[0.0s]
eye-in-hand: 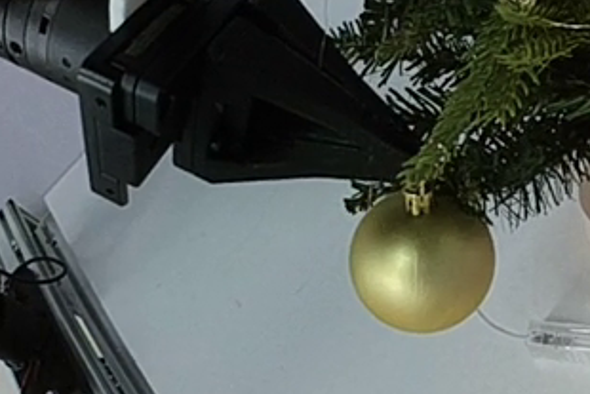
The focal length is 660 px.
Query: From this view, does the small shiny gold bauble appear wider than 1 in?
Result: yes
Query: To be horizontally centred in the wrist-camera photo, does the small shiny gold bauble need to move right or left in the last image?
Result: left
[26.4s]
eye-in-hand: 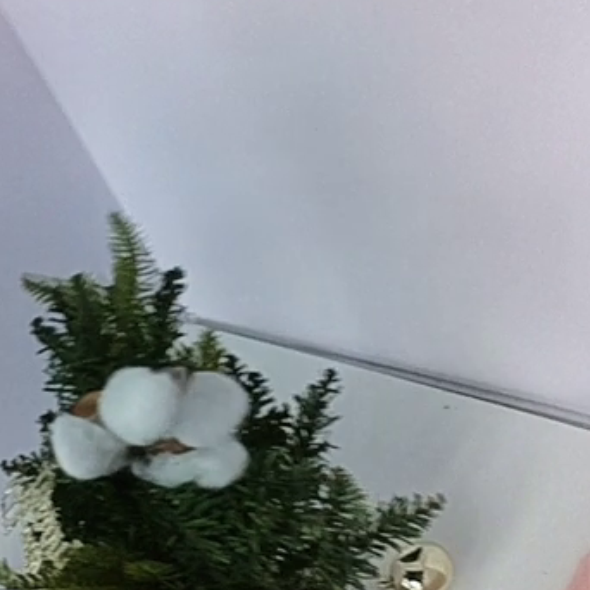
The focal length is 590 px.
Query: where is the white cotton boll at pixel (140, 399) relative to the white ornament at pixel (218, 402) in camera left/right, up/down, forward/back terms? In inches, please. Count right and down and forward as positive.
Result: -1.1, -0.1, -0.5
